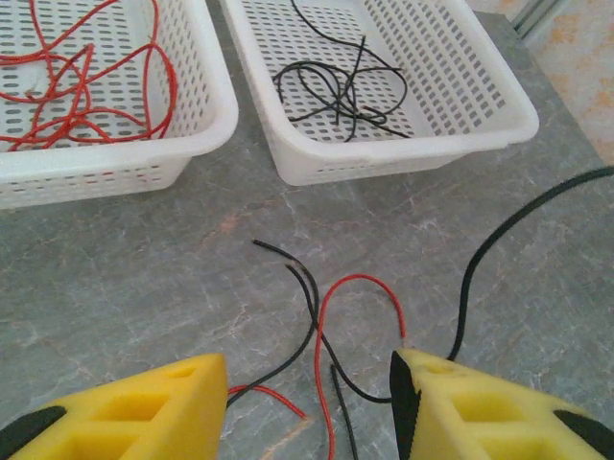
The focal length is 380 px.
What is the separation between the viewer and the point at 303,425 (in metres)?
0.27

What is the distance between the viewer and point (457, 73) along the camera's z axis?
40.5cm

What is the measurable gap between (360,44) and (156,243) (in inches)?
14.24

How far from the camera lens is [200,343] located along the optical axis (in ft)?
0.91

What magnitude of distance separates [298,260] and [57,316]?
0.18m

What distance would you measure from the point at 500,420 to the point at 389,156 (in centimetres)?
22.1

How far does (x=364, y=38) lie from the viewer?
0.48 m

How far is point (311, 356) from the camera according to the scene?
0.30m

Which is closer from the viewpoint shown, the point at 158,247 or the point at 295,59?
the point at 158,247

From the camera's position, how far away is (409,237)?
377mm

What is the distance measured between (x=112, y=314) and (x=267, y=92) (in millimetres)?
191

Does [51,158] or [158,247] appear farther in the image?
[158,247]

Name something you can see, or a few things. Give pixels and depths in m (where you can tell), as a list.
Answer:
- bench (115, 278): 0.277 m
- red cable (358, 276)

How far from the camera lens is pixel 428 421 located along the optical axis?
0.07 meters

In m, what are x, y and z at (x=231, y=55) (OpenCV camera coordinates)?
(-0.077, -0.192, 0.410)

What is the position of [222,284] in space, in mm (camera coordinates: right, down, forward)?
(-64, 42, 300)

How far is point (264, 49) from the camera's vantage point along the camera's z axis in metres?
0.42

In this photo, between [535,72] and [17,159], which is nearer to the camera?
[17,159]
